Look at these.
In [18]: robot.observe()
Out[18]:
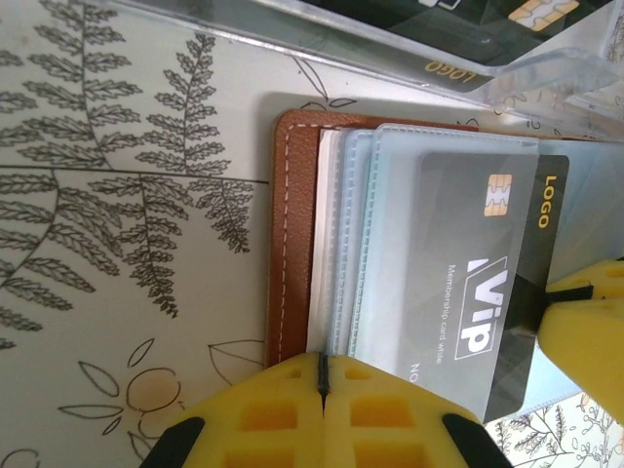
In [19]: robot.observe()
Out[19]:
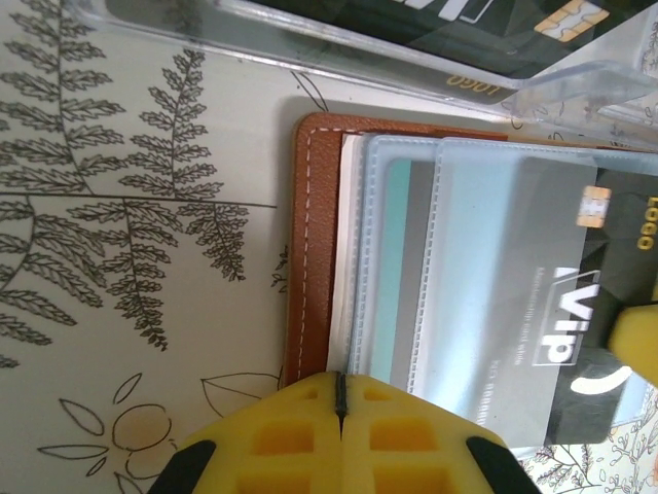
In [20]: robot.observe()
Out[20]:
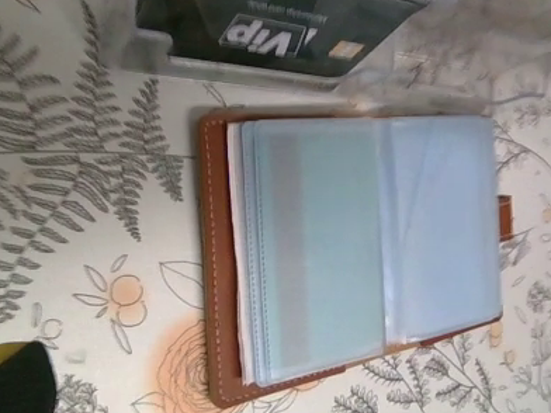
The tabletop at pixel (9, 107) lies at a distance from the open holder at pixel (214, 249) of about 7.8 centimeters.
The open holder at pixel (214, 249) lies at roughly 19.2 centimeters from the camera.
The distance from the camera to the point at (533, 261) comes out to 29.9 centimeters.
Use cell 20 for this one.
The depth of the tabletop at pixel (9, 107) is 16.2 centimeters.
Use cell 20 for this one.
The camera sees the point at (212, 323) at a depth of 19.4 centimeters.
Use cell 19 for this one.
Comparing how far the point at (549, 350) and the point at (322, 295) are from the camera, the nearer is the point at (322, 295).
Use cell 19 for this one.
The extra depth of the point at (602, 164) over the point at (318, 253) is 2.1 centimeters.
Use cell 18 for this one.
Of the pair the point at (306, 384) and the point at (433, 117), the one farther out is the point at (433, 117).
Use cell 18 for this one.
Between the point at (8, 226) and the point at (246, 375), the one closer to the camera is the point at (8, 226).
